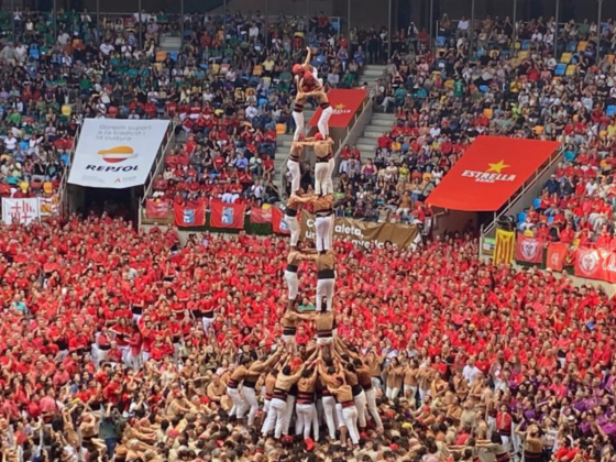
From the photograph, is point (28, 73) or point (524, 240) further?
point (28, 73)

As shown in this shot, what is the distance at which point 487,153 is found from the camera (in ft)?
151

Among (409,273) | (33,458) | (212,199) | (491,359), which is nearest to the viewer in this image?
(33,458)

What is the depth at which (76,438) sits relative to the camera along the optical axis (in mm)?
26373

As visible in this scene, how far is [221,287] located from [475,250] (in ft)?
29.3

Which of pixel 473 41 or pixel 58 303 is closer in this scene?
pixel 58 303

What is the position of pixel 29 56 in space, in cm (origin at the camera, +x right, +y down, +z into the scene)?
(-978, -612, 5459)

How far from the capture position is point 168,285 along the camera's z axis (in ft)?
118

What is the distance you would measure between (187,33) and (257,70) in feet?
13.4

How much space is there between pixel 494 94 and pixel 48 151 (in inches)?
563

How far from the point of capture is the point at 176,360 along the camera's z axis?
3269cm

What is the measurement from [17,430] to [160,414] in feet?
9.18

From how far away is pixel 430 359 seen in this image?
30897 millimetres

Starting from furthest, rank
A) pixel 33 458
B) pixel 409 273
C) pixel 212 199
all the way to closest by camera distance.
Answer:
1. pixel 212 199
2. pixel 409 273
3. pixel 33 458

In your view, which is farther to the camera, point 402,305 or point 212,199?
point 212,199

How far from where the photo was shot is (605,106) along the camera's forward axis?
156 feet

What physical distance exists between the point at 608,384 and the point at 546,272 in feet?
37.2

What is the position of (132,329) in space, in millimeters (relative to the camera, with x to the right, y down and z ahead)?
(-3706, 2079, 32845)

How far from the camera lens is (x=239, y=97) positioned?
169ft

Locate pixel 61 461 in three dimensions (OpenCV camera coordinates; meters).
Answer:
(-3.85, 3.59, 24.22)

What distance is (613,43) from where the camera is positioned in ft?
167

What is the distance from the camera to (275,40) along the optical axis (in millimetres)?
54422

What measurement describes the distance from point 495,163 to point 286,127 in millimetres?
8018
